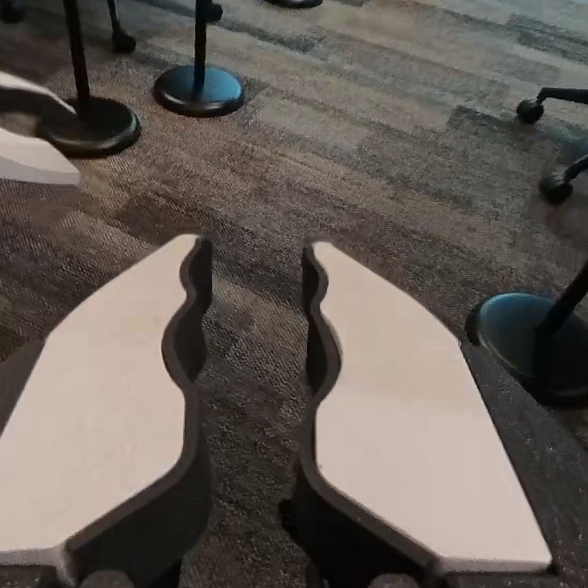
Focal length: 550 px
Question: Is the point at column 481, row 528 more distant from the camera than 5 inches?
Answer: No.

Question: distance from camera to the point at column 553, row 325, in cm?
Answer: 96.0 centimeters.

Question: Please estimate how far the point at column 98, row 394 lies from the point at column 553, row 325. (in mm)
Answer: 991 millimeters.

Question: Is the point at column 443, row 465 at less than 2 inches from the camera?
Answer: No.

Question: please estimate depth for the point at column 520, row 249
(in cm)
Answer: 121.2 centimeters.

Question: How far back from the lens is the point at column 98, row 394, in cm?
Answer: 8.1 centimeters.

